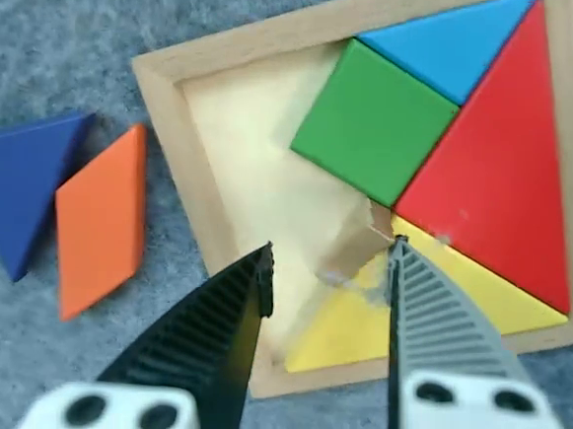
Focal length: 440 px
A scanner reads this picture one horizontal line at a time, beginning with the top line. Which of the yellow triangle located at 493,302 or the green square does it reach first? -> The green square
From the camera's view, is the claim 'the dark blue triangle located at 24,178 is not left of the yellow triangle located at 493,302' mistaken? -> Yes
If the yellow triangle located at 493,302 were stacked directly on top of the green square, which way would the yellow triangle located at 493,302 have to shift sideways in the image: right or left? -> Left
Which way, rightward or leftward in the camera's view, must the orange parallelogram be slid to knock into the red triangle located at 493,172? -> Rightward
If you cut the picture in two and binned the half without the red triangle located at 493,172, which half, left or right, did you bin? -> Left
Numbering the items starting from the image's left edge, which gets number 1, the green square or the dark blue triangle located at 24,178? -> The dark blue triangle
